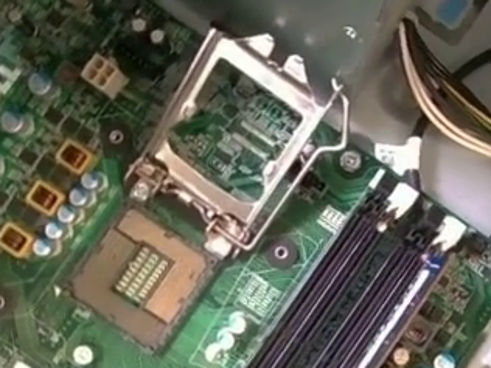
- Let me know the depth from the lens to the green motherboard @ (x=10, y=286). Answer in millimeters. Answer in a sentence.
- Looking through the camera, the green motherboard @ (x=10, y=286) is about 224 mm away.
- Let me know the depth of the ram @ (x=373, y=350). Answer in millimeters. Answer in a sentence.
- Looking through the camera, the ram @ (x=373, y=350) is about 217 mm away.
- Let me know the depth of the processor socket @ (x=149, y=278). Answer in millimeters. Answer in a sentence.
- Looking through the camera, the processor socket @ (x=149, y=278) is about 226 mm away.
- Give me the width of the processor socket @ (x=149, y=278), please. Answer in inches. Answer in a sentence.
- The estimated width of the processor socket @ (x=149, y=278) is 1.6 in.
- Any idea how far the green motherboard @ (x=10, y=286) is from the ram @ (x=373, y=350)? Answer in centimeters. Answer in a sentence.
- The distance from the green motherboard @ (x=10, y=286) to the ram @ (x=373, y=350) is 13.5 cm.
